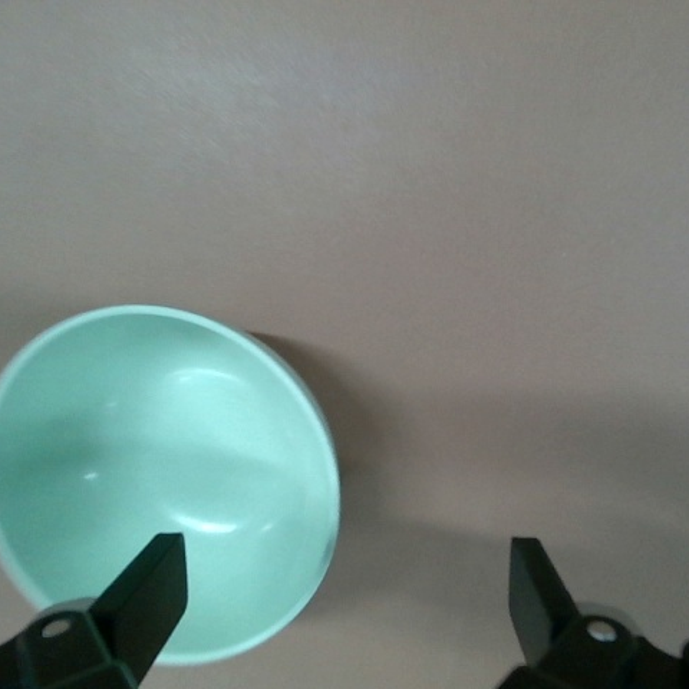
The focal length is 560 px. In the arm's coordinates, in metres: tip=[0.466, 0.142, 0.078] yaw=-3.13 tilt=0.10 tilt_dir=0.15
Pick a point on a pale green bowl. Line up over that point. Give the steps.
Pale green bowl: pixel (138, 422)
Where the gripper would land: (382, 459)
Error right in the image: about -0.107 m
Error up in the image: about 0.017 m
Image right, in the arm's axes = (cos(yaw), sin(yaw)) = (cos(-3.13), sin(-3.13)) = (-1.000, -0.012)
Image up, in the arm's axes = (-sin(yaw), cos(yaw)) = (0.012, -1.000)
Move = error right * image right + error up * image up = -0.107 * (-1.000, -0.012) + 0.017 * (0.012, -1.000) = (0.107, -0.016) m
New position = tip + move = (0.466, 0.142) + (0.107, -0.016) = (0.573, 0.126) m
Distance to move = sqrt(0.107^2 + (-0.016)^2) = 0.108 m
Lined up already (within 0.02 m)? 0.108 >= 0.02, so no
